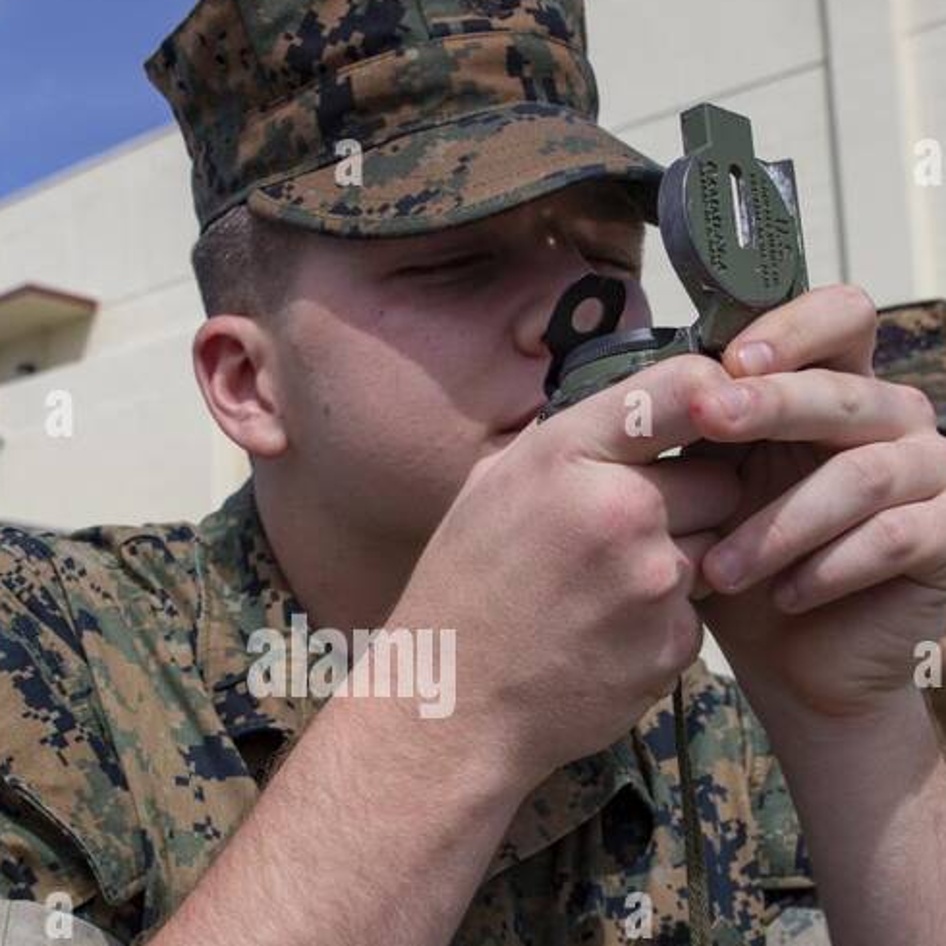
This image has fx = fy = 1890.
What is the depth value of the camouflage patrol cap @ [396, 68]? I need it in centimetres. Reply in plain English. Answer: The depth of the camouflage patrol cap @ [396, 68] is 81.9 cm.
